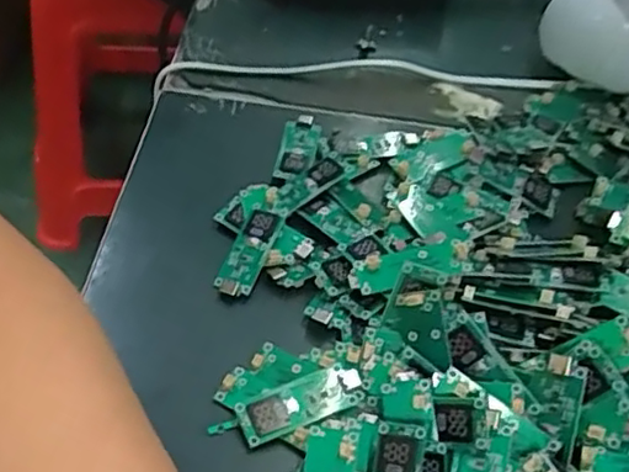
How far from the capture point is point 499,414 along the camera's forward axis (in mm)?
279

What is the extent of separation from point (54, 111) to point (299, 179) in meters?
0.881

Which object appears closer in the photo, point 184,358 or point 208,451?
point 208,451

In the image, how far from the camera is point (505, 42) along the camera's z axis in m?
0.487

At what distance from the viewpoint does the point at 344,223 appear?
36.6 centimetres

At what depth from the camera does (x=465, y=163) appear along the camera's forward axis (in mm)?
395

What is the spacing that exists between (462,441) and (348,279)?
0.089 meters

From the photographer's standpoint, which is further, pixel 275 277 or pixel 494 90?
pixel 494 90

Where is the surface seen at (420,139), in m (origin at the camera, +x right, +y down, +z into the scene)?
(0.055, -0.050, 0.415)

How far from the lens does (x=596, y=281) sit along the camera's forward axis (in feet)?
1.118

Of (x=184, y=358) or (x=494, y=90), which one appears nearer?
(x=184, y=358)

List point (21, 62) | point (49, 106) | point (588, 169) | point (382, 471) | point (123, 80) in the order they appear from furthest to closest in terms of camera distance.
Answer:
1. point (123, 80)
2. point (21, 62)
3. point (49, 106)
4. point (588, 169)
5. point (382, 471)

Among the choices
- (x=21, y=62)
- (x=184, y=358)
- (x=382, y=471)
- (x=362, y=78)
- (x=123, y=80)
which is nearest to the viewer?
(x=382, y=471)

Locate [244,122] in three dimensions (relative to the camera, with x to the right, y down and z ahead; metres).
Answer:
(-0.041, -0.064, 0.435)

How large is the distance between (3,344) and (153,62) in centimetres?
126.4

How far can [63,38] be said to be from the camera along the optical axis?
1.063 m

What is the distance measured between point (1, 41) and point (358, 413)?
1381 millimetres

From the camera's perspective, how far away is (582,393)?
28.4cm

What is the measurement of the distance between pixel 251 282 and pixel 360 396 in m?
0.076

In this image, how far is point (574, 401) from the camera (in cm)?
28.4

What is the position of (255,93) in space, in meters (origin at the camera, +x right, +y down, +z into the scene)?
(-0.036, -0.082, 0.442)

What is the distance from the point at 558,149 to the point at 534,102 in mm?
41

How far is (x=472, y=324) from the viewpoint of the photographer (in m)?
0.299
